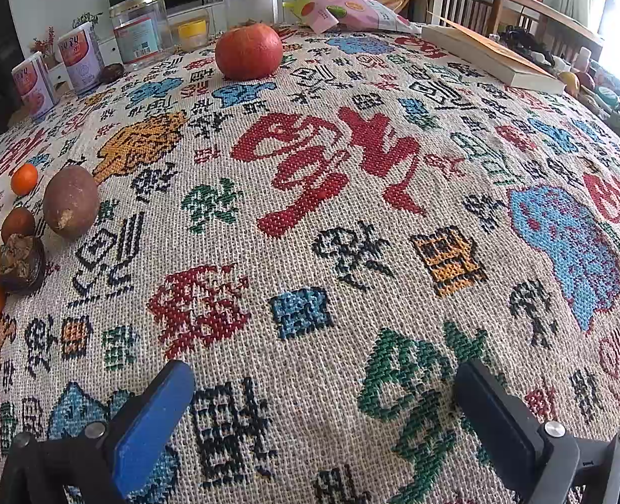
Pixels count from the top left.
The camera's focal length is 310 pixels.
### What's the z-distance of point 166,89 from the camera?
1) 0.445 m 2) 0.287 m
2)

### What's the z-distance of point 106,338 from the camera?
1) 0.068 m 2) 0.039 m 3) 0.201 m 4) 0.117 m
4)

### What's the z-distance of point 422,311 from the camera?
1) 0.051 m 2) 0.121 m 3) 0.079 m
2)

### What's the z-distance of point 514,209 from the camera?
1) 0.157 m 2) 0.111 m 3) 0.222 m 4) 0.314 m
1)

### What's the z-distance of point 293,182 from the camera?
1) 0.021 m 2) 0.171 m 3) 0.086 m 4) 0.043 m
2)

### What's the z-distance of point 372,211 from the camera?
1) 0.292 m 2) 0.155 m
2)

